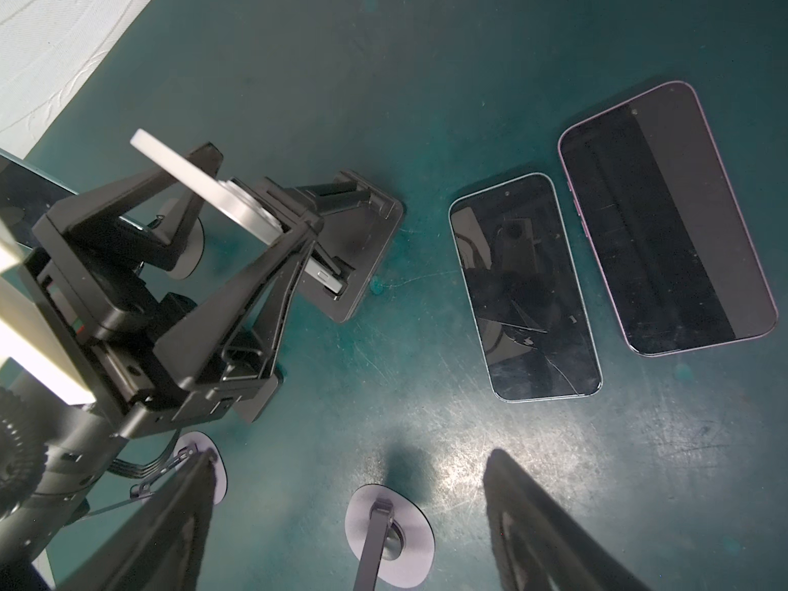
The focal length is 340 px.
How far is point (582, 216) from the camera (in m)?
0.227
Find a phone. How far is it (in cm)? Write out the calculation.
Pixel: (643, 165)
Edge pixels: (619, 104), (709, 346)
Apparent span = √((709 − 619)² + (346 − 104)²) = 258 px
Physical span ≈ 14.8 cm
Distance = focal length × physical span / apparent span = 340 × 14.8 / 258 = 19.5 cm
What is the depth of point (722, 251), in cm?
19.7
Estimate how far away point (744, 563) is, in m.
0.208
